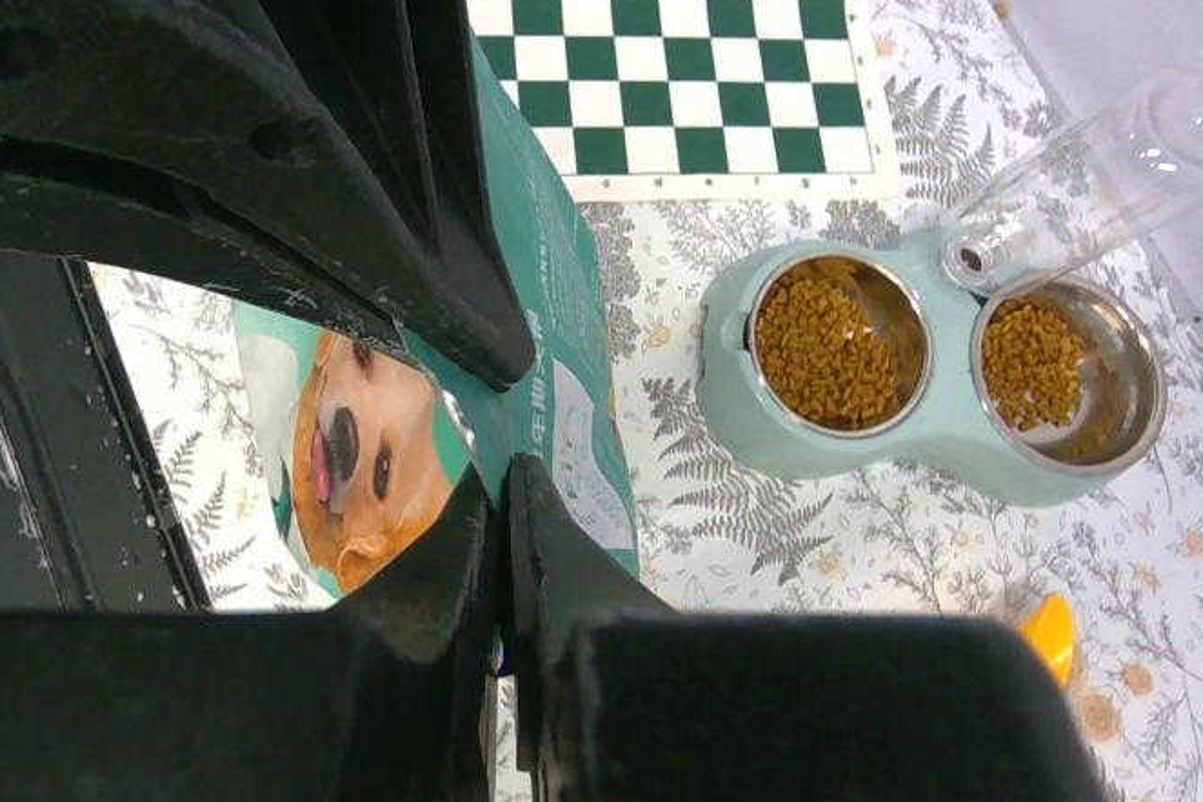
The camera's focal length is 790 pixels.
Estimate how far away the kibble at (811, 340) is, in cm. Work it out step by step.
Physical span: about 10.5 cm
Edge pixels: (776, 285), (867, 426)
Span in pixels = sqrt((867 - 776)^2 + (426 - 285)^2) = 168 px
Distance from the camera = focal length * physical span / span in pixels = 790 * 10.5 / 168 = 49.4 cm
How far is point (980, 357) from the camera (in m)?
0.488
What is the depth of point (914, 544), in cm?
51.4
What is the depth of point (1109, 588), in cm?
52.2
